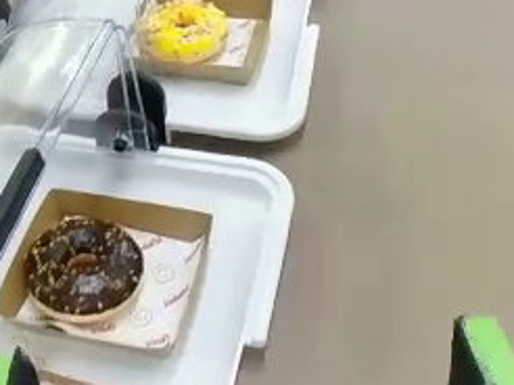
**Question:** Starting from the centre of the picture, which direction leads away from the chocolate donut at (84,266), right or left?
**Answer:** Right.

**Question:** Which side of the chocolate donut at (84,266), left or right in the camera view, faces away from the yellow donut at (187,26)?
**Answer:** Left.

